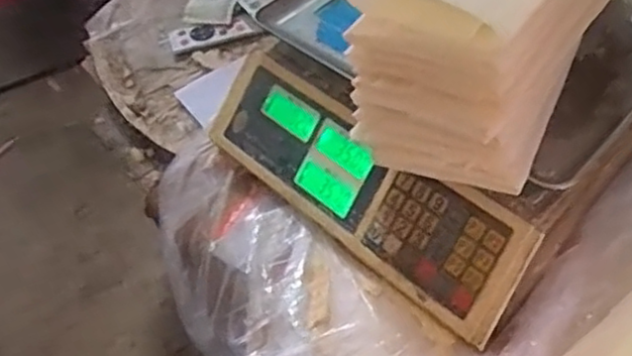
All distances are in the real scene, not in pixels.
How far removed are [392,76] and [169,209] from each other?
31.1cm

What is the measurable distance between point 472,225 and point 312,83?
8.07 inches

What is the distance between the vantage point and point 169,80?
0.800 m

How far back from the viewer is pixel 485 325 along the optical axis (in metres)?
0.470

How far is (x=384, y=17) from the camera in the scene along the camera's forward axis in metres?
0.418

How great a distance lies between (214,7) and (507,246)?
52.3 centimetres

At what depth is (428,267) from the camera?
503 millimetres

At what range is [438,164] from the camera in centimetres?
45.6

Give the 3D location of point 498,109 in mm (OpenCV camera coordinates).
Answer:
(113, -42, 398)

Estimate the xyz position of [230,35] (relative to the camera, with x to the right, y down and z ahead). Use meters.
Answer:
(-0.099, -0.172, 0.812)

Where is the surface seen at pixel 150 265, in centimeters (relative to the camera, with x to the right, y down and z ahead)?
(-27.2, 14.4, 119.8)

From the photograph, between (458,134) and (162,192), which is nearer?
(458,134)

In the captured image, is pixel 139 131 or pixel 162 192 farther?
pixel 139 131

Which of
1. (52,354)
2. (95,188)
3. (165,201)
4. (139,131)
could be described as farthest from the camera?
(95,188)

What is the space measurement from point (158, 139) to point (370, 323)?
14.07 inches

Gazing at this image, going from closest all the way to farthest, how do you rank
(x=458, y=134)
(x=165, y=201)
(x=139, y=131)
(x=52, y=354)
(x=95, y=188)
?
(x=458, y=134) < (x=165, y=201) < (x=139, y=131) < (x=52, y=354) < (x=95, y=188)

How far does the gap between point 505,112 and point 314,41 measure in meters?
0.240

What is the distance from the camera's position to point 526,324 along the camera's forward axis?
0.468 meters

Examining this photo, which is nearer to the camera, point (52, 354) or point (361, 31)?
point (361, 31)

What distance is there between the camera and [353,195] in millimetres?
553

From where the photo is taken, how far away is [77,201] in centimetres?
131.5

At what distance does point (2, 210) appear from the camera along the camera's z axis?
1.357 m

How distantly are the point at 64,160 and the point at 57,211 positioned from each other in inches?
4.63
